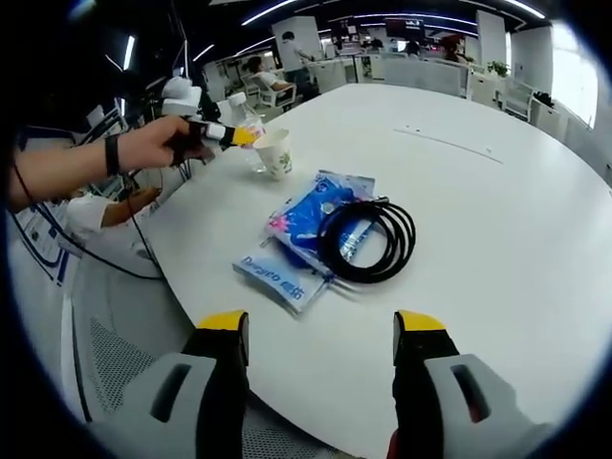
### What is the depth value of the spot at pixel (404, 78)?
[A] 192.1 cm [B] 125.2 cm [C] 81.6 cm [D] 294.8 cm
[C] 81.6 cm

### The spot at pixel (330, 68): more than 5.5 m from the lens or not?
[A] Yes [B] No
[B] No

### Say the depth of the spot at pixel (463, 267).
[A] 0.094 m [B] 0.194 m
[B] 0.194 m

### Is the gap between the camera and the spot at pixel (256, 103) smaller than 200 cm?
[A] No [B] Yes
[A] No

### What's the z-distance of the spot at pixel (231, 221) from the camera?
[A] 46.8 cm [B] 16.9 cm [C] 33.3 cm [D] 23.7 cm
[C] 33.3 cm

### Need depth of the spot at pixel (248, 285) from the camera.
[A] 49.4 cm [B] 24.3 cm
[B] 24.3 cm

